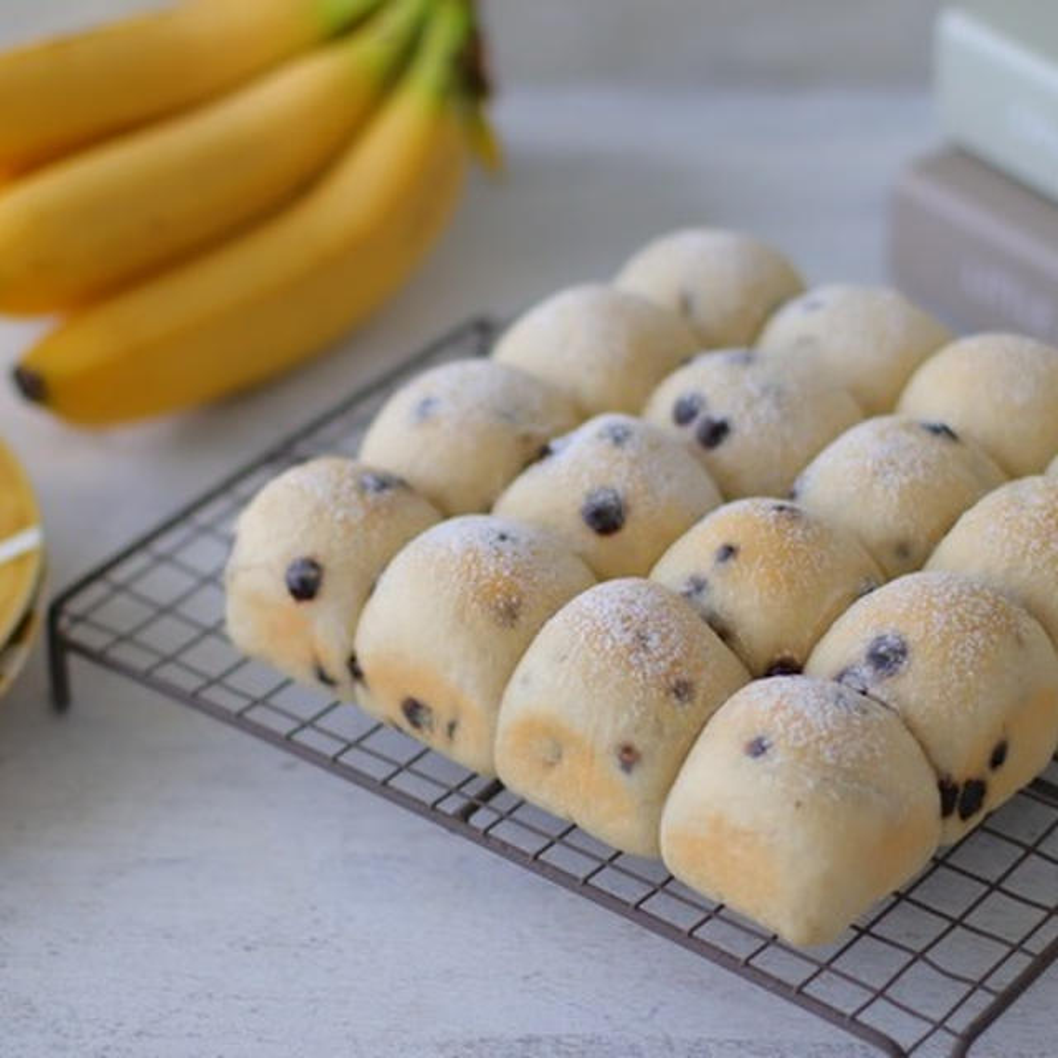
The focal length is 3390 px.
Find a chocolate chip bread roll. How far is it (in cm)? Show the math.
Pixel: (612, 708)
Endpoints: (559, 814), (668, 592)
Apparent size = sqrt((668 - 559)^2 + (814 - 592)^2) = 247 px
Real size: about 4.9 cm
Distance from the camera = focal length * real size / apparent size = 3390 * 4.9 / 247 = 67.3 cm
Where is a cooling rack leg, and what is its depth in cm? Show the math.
Pixel: (58, 663)
Endpoints: (53, 607), (61, 711)
Apparent size = sqrt((61 - 53)^2 + (711 - 607)^2) = 104 px
Real size: about 2.3 cm
Distance from the camera = focal length * real size / apparent size = 3390 * 2.3 / 104 = 75.0 cm
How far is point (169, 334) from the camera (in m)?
0.840
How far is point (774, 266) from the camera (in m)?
0.807
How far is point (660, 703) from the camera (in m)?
0.661
